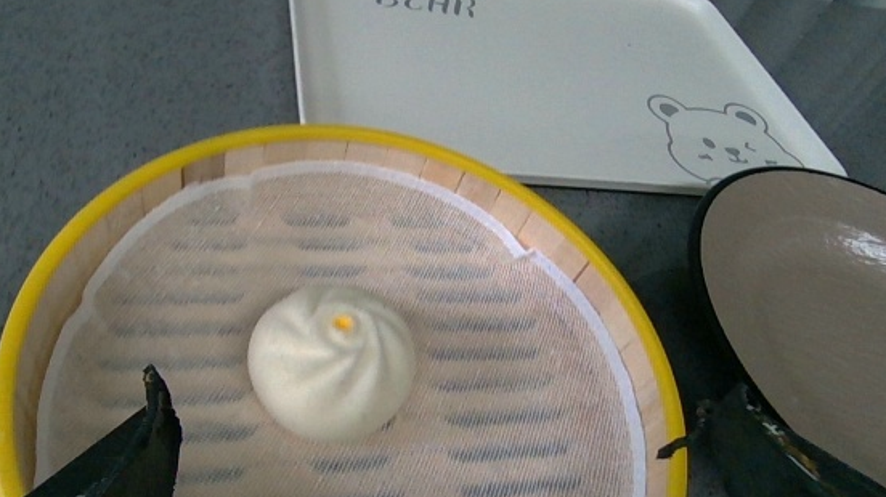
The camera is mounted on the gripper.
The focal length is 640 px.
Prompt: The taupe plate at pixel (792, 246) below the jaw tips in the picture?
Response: no

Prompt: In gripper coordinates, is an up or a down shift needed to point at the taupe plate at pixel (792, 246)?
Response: down

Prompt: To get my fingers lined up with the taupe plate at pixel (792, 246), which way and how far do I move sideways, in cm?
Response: right: 21.5

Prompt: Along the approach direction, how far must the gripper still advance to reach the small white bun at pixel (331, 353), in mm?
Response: 87

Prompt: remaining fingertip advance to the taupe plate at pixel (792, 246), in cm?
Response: 23.4

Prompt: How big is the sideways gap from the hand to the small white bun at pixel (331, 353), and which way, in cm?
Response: left: 2.5

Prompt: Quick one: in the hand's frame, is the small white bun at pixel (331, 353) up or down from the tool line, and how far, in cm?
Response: down: 5.0

